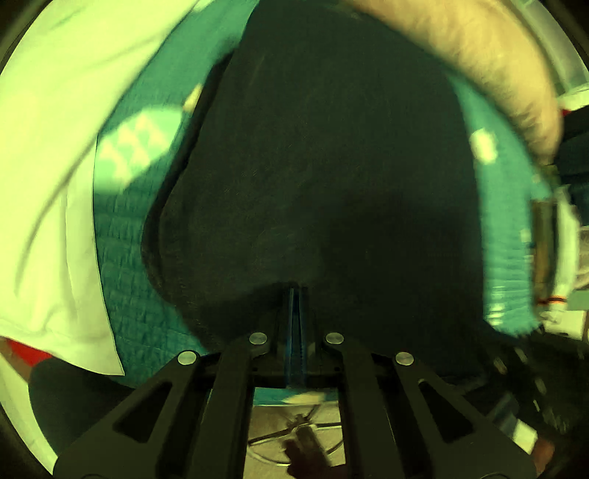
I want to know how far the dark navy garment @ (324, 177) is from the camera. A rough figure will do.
15 cm.
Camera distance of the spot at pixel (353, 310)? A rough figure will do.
14 cm.
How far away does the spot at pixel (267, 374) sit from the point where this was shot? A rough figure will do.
7 cm.
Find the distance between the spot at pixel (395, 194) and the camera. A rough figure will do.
15 cm.
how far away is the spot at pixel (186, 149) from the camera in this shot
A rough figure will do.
15 cm.
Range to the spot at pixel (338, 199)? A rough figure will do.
15 cm.
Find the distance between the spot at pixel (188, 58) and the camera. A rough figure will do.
16 cm.
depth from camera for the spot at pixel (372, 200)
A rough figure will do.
15 cm.
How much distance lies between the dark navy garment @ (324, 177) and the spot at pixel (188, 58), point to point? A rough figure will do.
20 cm.
